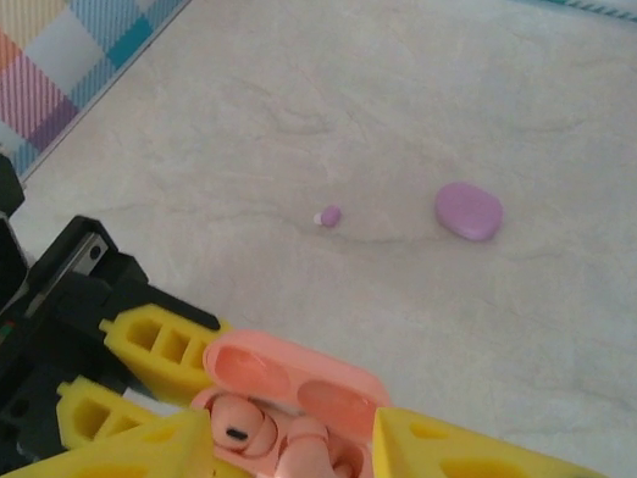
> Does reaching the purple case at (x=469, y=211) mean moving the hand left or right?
right
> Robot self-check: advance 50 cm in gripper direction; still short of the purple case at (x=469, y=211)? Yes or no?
No.
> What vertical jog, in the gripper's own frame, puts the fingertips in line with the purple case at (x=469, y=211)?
Down by 8.0 cm.
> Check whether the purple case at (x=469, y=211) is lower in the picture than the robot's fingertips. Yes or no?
No.
